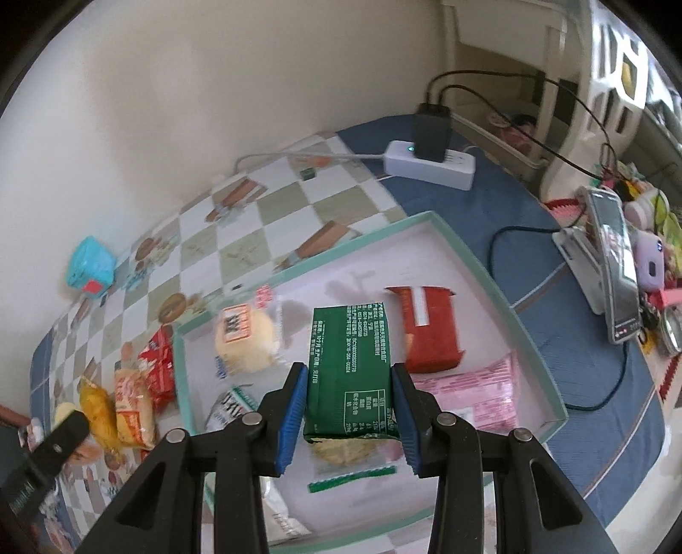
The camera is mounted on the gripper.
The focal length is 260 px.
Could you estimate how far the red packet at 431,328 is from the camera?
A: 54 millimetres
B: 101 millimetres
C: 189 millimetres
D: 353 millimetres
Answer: C
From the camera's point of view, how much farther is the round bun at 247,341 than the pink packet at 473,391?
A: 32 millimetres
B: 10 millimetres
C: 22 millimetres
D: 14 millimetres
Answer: A
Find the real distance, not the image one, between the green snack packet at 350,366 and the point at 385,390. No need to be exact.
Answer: 20 millimetres
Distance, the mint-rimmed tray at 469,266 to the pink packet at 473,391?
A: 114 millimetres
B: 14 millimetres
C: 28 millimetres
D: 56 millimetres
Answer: A
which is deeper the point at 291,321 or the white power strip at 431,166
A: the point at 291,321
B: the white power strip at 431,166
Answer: B
